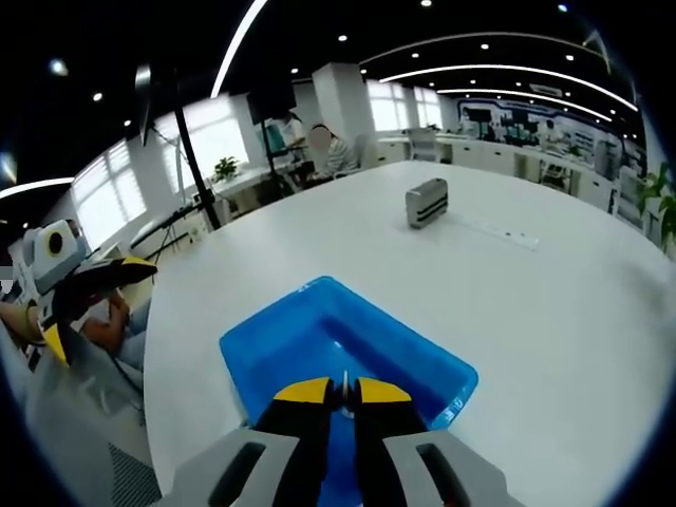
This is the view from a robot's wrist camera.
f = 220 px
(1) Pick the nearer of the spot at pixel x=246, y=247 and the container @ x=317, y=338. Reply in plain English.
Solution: In the comparison between the spot at pixel x=246, y=247 and the container @ x=317, y=338, the closer to the camera is the container @ x=317, y=338.
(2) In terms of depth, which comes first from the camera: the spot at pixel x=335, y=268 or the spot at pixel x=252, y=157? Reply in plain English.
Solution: Between the spot at pixel x=335, y=268 and the spot at pixel x=252, y=157, the lens is nearest to the spot at pixel x=335, y=268.
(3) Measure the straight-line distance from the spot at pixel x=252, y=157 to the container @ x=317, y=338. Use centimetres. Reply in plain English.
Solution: distance from the spot at pixel x=252, y=157 to the container @ x=317, y=338 is roughly 444.1 centimeters
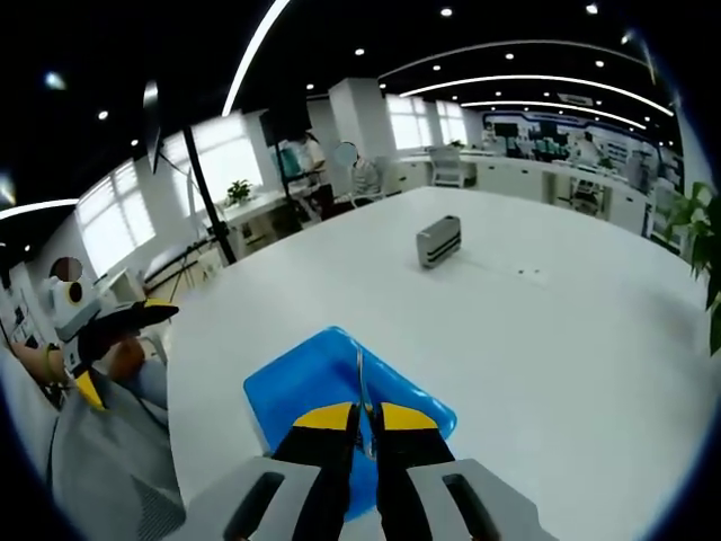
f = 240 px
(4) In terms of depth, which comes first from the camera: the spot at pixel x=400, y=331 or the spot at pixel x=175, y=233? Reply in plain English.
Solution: Between the spot at pixel x=400, y=331 and the spot at pixel x=175, y=233, the lens is nearest to the spot at pixel x=400, y=331.
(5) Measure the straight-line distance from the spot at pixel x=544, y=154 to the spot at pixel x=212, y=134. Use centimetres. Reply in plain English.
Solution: distance from the spot at pixel x=544, y=154 to the spot at pixel x=212, y=134 is roughly 621.7 centimeters
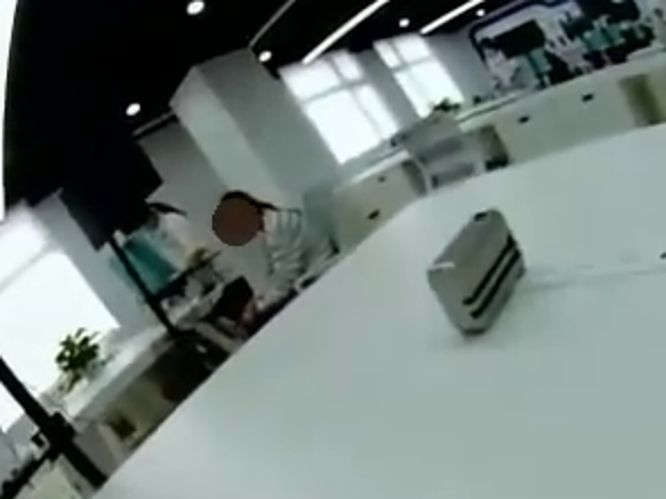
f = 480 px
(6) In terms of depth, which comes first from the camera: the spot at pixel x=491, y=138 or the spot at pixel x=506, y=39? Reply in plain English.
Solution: Between the spot at pixel x=491, y=138 and the spot at pixel x=506, y=39, the lens is nearest to the spot at pixel x=491, y=138.
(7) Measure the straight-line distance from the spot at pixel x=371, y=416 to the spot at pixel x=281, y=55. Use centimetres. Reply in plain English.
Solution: distance from the spot at pixel x=371, y=416 to the spot at pixel x=281, y=55 is roughly 550.5 centimeters
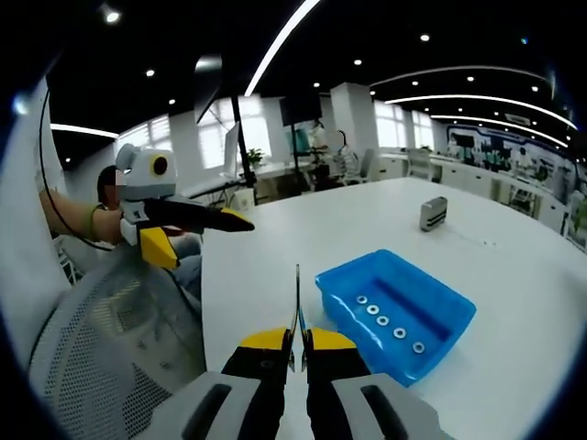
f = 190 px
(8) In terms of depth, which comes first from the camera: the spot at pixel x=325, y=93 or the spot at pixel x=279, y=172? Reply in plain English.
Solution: Between the spot at pixel x=325, y=93 and the spot at pixel x=279, y=172, the lens is nearest to the spot at pixel x=279, y=172.
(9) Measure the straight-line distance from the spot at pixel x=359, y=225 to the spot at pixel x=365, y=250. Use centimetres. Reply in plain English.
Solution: distance from the spot at pixel x=359, y=225 to the spot at pixel x=365, y=250 is roughly 12.2 centimeters
